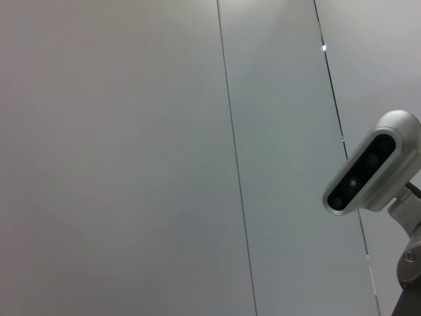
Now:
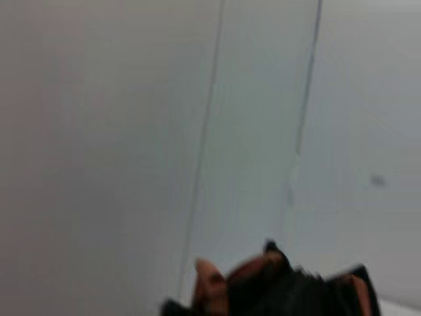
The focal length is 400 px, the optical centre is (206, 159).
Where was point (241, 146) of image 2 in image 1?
[294, 254]
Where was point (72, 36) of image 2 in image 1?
[88, 185]
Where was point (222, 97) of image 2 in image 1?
[257, 207]
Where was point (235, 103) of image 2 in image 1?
[273, 209]
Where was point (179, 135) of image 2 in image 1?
[220, 257]
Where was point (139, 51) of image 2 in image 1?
[158, 182]
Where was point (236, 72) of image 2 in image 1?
[265, 178]
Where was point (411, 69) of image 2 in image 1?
out of view
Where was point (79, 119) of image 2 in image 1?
[107, 264]
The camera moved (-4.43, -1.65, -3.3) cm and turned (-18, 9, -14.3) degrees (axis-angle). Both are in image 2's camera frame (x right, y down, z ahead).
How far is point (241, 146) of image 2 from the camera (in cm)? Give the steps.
Same point in image 1: (294, 254)
Lens distortion: small
With the camera's turn undone = (294, 254) rotated by (18, -9, 14.3) degrees = (219, 137)
Parallax in x = 219 - 241 = -22 px
Pixels from centre = 219 - 206 = 13 px
Depth = (focal length * move right - pixels from centre * move ahead) / parallax = (400 * (-4.43) - 13 * (-3.3)) / (-22) = (-1772 - (-42.9)) / (-22) = -1729.1 / (-22) = 78.6 cm
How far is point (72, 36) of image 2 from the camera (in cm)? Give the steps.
Same point in image 1: (88, 185)
Lens distortion: small
With the camera's turn undone = (88, 185) rotated by (18, -9, 14.3) degrees = (23, 13)
Parallax in x = 23 - 72 = -49 px
Pixels from centre = 23 - 206 = -183 px
Depth = (focal length * move right - pixels from centre * move ahead) / parallax = (400 * (-4.43) - (-183) * (-3.3)) / (-49) = (-1772 - 603.9) / (-49) = -2375.9 / (-49) = 48.5 cm
